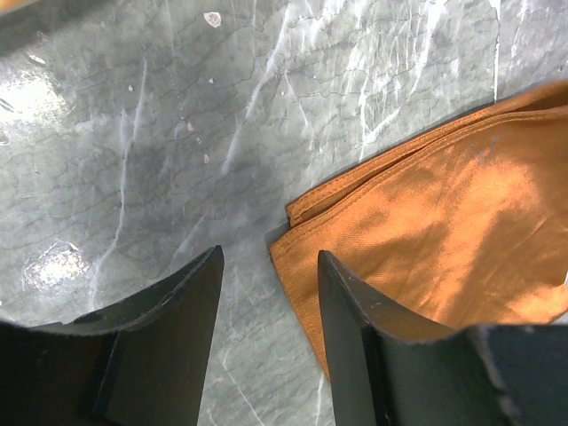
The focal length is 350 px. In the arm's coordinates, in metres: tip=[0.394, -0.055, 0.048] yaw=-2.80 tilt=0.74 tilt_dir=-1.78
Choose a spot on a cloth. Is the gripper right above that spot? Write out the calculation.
Cloth: at (450, 221)
Going straight down, the gripper lands at: (242, 232)
Gap right in the image ≈ 0.155 m
Gap up in the image ≈ -0.012 m, after correcting for the viewing angle (in raw pixels, the point is above the landing spot)
Image right, in the arm's axes = (cos(yaw), sin(yaw)) = (cos(-2.80), sin(-2.80)) = (-0.942, -0.335)
Image up, in the arm's axes = (-sin(yaw), cos(yaw)) = (0.335, -0.942)
Move = gap right × image right + gap up × image up = 0.155 × (-0.942, -0.335) + (-0.012) × (0.335, -0.942) = (-0.150, -0.041) m
Goal = tip + move = (0.394, -0.055) + (-0.150, -0.041) = (0.244, -0.096) m
Length of the move = √((-0.150)² + (-0.041)²) = 0.156 m
Lined up (within 0.02 m)? 0.156 ≥ 0.02, so no
